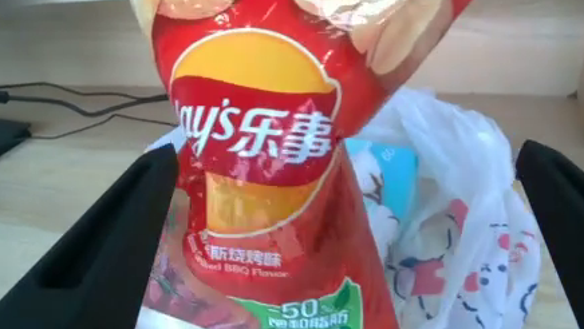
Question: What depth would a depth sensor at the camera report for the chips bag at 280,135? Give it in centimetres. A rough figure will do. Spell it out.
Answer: fifteen centimetres

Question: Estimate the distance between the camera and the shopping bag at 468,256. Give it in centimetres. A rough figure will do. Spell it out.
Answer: twenty-four centimetres

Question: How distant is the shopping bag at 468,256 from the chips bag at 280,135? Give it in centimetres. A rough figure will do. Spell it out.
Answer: sixteen centimetres

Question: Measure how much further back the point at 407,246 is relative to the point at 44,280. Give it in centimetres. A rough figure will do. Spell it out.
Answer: twenty-two centimetres

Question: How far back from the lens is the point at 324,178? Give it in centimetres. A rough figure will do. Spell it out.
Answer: fifteen centimetres

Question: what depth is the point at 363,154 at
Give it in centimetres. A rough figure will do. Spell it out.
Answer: thirty-two centimetres

